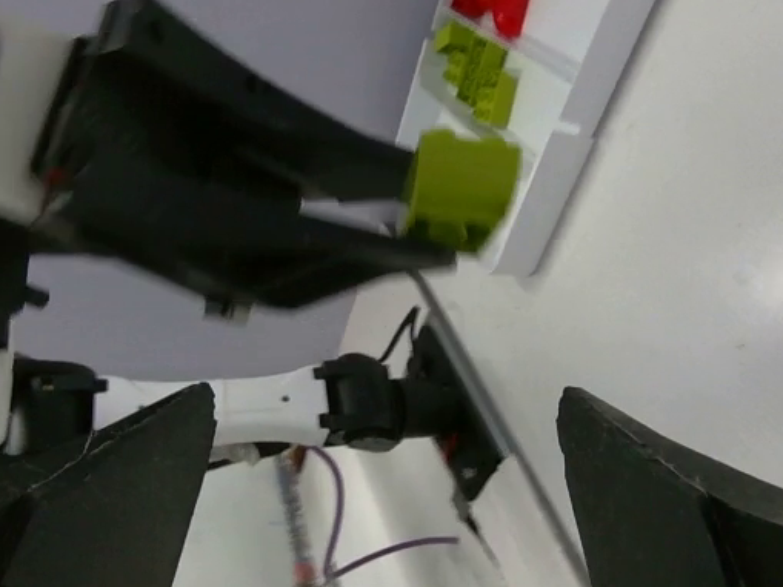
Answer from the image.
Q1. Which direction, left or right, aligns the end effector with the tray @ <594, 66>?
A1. right

